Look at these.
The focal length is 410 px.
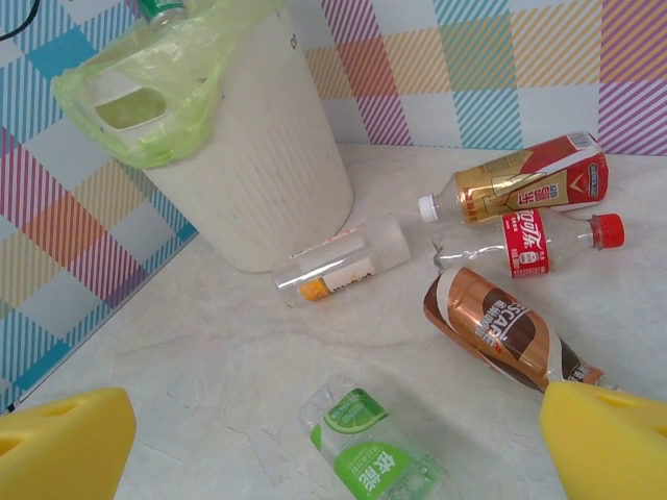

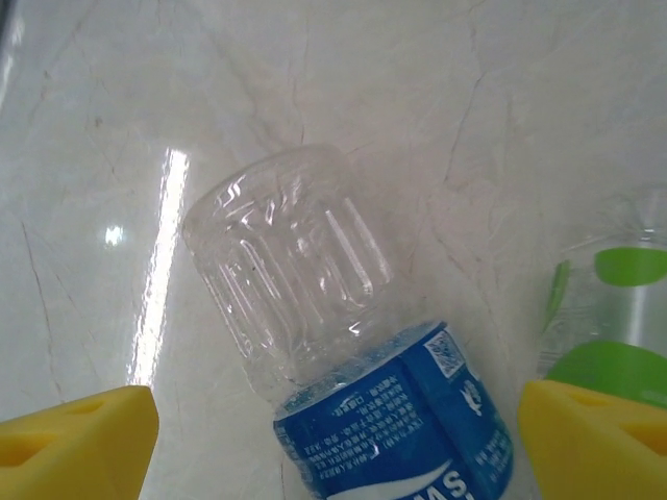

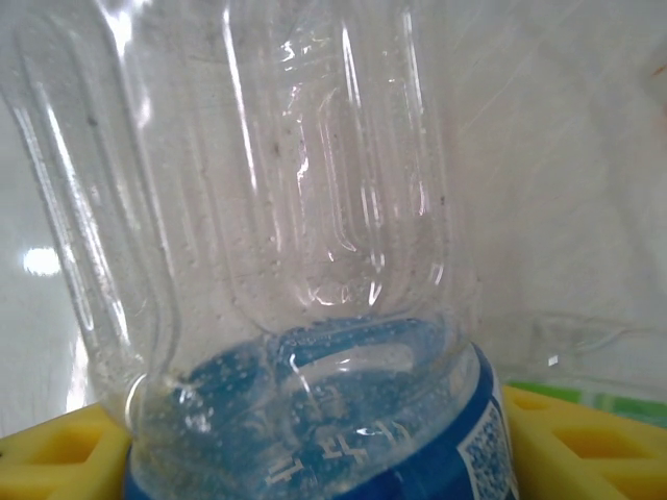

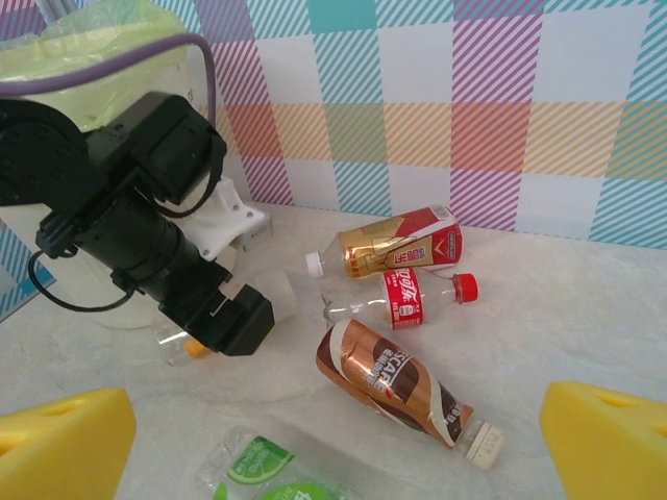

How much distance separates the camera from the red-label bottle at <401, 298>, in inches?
15.9 inches
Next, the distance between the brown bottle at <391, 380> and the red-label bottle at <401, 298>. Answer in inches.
3.7 inches
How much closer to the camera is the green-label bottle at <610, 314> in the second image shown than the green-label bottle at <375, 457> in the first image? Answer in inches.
5.8 inches
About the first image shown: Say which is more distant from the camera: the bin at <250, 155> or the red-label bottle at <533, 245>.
the bin
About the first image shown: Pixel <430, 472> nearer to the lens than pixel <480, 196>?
yes
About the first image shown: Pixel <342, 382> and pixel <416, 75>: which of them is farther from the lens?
pixel <416, 75>
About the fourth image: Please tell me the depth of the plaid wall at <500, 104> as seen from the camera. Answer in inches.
18.4 inches
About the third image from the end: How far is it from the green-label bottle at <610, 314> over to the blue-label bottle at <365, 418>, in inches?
3.3 inches
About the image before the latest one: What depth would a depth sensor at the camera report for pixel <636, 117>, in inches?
8.4 inches
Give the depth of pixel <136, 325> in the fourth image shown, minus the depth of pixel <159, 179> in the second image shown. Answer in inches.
12.5 inches
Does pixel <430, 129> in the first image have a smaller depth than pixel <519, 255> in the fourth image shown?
no
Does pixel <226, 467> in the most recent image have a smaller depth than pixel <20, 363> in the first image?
yes
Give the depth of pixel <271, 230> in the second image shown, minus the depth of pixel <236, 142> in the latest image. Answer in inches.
-19.6 inches
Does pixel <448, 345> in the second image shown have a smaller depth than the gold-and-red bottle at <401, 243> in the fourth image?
yes
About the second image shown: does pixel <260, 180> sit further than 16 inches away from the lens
no
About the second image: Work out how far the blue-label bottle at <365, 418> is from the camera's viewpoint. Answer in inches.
4.3 inches
